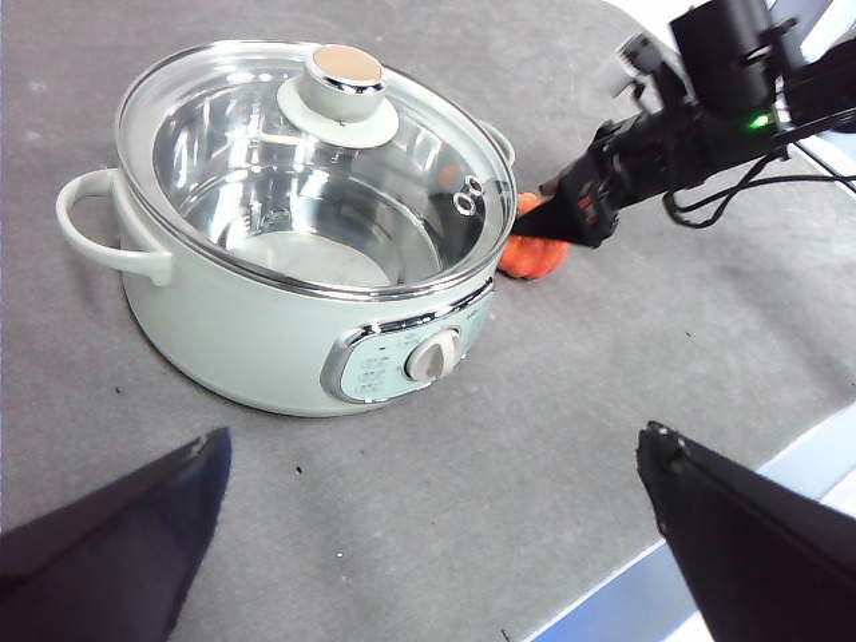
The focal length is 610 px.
[request] Which edge of the image, right or left, should be trimmed inward to remove the lid seen at 357,203 while keeping the pumpkin seen at 530,257?
[reply] left
[request] Asked which side of the pumpkin seen at 530,257 the lid seen at 357,203 is on, which answer would be a lie, right or left?
[reply] right
